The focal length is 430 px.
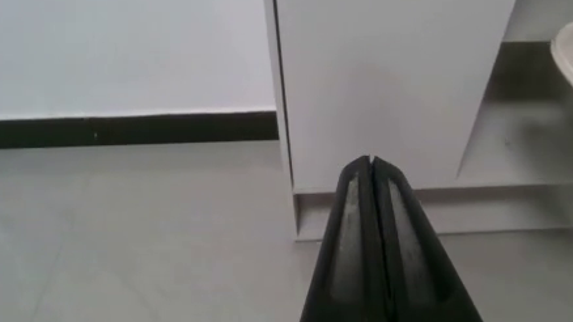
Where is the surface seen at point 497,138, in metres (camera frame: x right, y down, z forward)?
(0.312, -0.035, 0.604)

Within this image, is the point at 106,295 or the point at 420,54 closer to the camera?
the point at 420,54

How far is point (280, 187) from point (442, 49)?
0.385 metres

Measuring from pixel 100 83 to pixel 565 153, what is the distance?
0.725 m

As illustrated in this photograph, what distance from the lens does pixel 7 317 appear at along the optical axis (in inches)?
24.25

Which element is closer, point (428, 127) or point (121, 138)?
point (428, 127)

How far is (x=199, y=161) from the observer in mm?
765

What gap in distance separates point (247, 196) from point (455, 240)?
0.344 m

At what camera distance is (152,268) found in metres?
0.644

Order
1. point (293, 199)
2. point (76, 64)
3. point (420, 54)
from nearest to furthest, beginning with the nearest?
1. point (420, 54)
2. point (293, 199)
3. point (76, 64)

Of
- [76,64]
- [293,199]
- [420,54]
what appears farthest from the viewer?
[76,64]

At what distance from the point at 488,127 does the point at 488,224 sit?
6.24 inches

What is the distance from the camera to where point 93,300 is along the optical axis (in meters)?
0.621

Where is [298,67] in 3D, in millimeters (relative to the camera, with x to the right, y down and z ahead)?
(12, -91, 424)

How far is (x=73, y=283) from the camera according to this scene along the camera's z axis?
640 mm

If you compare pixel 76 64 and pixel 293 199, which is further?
pixel 76 64

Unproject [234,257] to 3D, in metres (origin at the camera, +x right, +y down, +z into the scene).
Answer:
(-0.079, 0.145, 0.647)

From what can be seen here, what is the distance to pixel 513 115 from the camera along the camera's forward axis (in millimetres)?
628

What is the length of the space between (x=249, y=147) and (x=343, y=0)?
0.427 m

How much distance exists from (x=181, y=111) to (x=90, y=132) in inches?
6.42

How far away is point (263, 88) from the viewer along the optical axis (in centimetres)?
72.3

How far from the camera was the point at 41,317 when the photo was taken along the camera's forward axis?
0.611m

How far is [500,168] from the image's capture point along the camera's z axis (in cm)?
57.1
